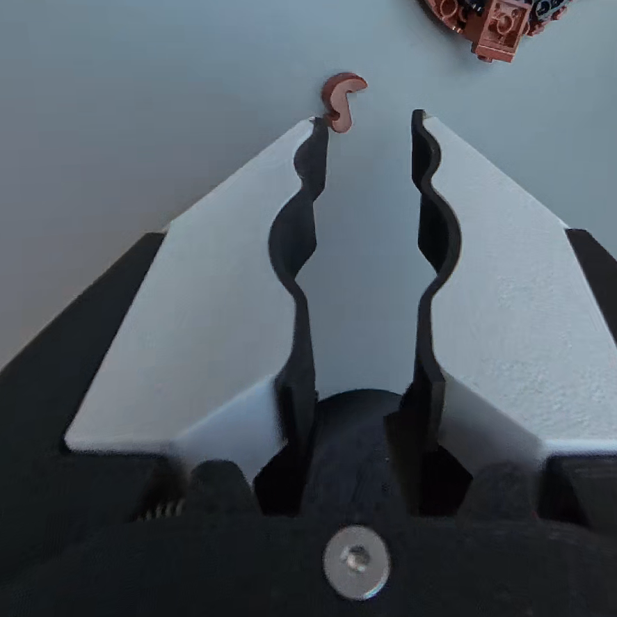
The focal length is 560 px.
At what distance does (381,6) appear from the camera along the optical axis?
16.0 cm

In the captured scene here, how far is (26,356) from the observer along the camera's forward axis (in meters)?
0.083

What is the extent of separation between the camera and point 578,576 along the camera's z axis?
2.12 inches

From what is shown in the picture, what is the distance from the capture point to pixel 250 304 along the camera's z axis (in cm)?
8.5

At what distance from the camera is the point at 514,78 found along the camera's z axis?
0.194m

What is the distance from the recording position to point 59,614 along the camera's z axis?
58 millimetres

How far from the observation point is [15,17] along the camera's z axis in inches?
5.28
